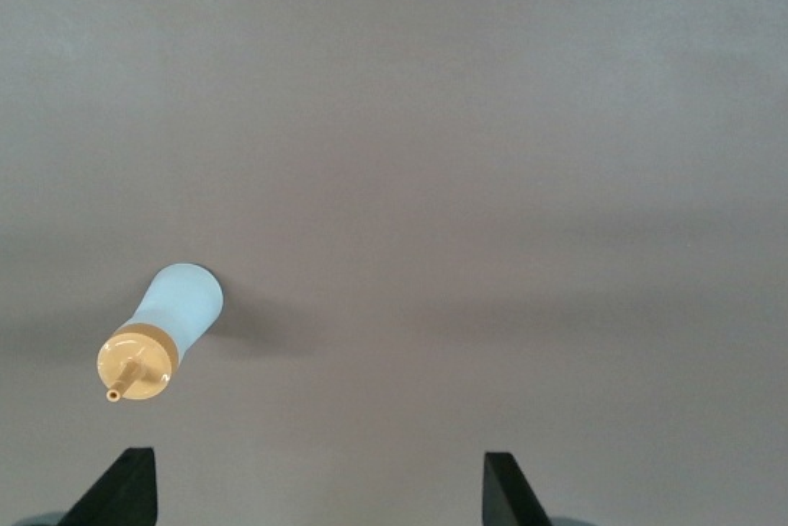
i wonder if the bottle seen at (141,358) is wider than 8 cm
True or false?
false
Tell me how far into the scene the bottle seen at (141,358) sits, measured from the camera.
I'd say 392 mm.
